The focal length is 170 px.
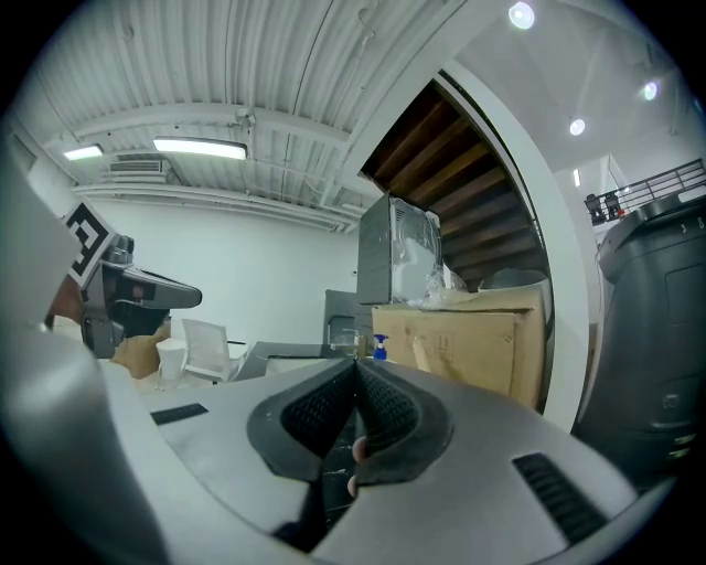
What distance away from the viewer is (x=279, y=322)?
2.362m

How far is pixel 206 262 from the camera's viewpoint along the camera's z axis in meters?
2.050

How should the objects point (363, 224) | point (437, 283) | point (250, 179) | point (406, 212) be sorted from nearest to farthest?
1. point (437, 283)
2. point (406, 212)
3. point (363, 224)
4. point (250, 179)

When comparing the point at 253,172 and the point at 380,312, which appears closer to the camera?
the point at 380,312

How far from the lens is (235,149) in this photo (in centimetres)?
120.2

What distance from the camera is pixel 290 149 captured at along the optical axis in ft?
5.369

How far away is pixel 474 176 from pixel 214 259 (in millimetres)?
3456

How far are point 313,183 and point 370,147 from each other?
1.103 metres

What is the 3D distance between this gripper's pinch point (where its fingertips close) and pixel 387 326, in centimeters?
47.5

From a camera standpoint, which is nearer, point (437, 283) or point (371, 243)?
point (437, 283)

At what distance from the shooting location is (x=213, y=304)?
2.016 m

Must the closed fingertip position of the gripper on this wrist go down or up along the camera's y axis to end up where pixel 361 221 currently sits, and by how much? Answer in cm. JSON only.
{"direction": "up", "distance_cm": 59.2}

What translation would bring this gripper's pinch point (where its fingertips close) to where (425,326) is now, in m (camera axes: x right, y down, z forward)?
(0.186, 0.069, 0.291)

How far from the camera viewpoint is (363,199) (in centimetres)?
243.2

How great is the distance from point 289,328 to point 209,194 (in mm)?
2367

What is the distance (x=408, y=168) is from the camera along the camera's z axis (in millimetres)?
1548

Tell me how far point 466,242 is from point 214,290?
346.4cm

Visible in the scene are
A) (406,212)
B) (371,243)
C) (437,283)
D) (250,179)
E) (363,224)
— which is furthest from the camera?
(250,179)

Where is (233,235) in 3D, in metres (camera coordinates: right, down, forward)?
(-1.935, -0.680, 2.269)

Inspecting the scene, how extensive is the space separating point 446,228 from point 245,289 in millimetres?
2866

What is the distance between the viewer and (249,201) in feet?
6.911

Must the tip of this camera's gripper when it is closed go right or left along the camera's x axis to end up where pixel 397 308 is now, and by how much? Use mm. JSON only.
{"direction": "right", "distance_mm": 160}

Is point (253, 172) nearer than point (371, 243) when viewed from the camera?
No

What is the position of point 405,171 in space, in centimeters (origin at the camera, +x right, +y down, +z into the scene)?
(55.3, -117.0, 160.4)

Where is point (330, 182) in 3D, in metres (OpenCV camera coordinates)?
(-0.298, -1.165, 1.855)

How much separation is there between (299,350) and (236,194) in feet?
7.832

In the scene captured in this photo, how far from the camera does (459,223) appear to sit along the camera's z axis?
1620 millimetres
